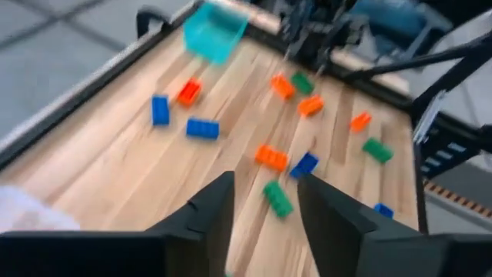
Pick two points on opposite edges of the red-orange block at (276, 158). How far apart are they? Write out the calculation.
Actual size ≈ 6.5 cm
Endpoints: (257, 151), (287, 163)
Size in the image = √((287 − 257)² + (163 − 151)²) = 32 px
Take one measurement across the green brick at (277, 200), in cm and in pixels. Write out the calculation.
Actual size ≈ 6.6 cm
Endpoints: (267, 183), (287, 215)
Size in the image = √((287 − 267)² + (215 − 183)²) = 38 px
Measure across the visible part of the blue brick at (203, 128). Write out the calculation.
Actual size ≈ 6.5 cm
Endpoints: (186, 126), (219, 131)
Size in the image = √((219 − 186)² + (131 − 126)²) = 33 px
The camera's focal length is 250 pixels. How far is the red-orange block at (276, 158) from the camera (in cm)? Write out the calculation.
Distance from the camera = focal length × actual size ÷ size in the image = 250 × 6.5 ÷ 32 = 50.8 cm
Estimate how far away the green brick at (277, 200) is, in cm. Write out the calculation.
Distance from the camera = focal length × actual size ÷ size in the image = 250 × 6.6 ÷ 38 = 43.4 cm
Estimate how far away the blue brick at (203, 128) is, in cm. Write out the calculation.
Distance from the camera = focal length × actual size ÷ size in the image = 250 × 6.5 ÷ 33 = 49.2 cm
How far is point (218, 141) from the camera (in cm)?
50.8
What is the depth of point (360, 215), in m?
0.068
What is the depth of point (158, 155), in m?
0.457
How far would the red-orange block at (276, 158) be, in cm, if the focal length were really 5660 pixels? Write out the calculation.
Distance from the camera = focal length × actual size ÷ size in the image = 5660 × 6.5 ÷ 32 = 1149.7 cm
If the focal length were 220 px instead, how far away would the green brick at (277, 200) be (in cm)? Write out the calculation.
Distance from the camera = focal length × actual size ÷ size in the image = 220 × 6.6 ÷ 38 = 38.2 cm
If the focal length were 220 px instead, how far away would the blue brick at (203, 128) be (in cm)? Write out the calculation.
Distance from the camera = focal length × actual size ÷ size in the image = 220 × 6.5 ÷ 33 = 43.3 cm
